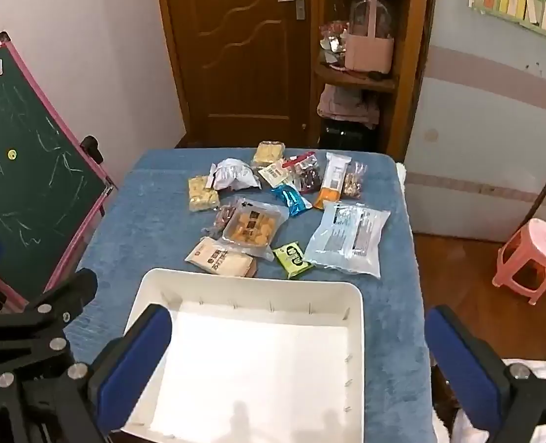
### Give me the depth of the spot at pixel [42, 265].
66.9 cm

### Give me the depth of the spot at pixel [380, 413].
33.3 cm

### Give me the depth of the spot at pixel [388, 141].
101.6 cm

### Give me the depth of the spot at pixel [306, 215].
58.7 cm

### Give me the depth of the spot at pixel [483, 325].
99.4 cm

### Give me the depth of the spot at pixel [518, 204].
104.8 cm

